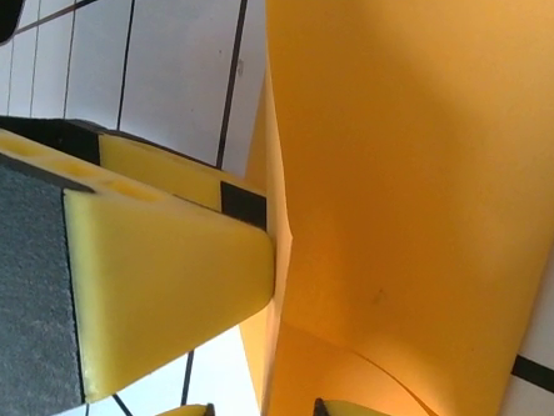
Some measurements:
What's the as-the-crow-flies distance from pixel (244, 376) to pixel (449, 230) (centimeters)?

~8.6 cm

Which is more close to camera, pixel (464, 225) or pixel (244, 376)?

pixel (464, 225)

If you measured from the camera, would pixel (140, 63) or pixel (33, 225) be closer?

pixel (33, 225)

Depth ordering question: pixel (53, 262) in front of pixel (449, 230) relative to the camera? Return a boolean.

true

